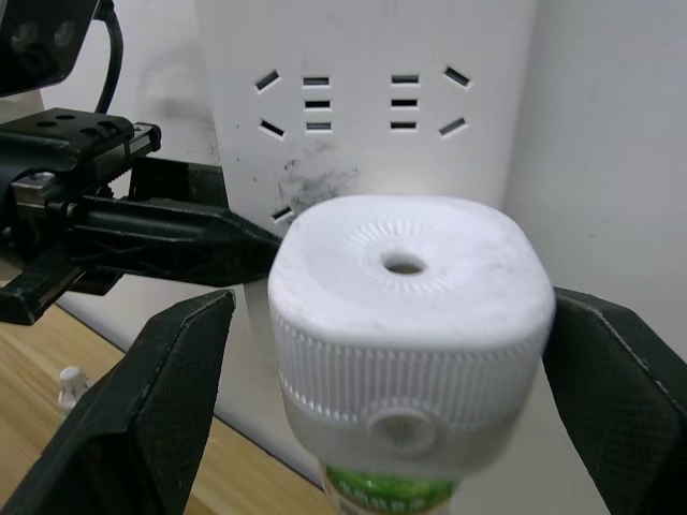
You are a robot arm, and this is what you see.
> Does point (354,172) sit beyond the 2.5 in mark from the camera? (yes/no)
Yes
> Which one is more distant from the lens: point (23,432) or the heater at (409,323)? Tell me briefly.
Point (23,432) is the more distant one.
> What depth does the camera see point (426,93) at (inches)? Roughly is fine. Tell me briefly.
Around 4 in.
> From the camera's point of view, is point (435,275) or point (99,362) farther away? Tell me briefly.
I think point (99,362).
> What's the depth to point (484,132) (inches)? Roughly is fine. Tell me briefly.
Depth: 4 in.
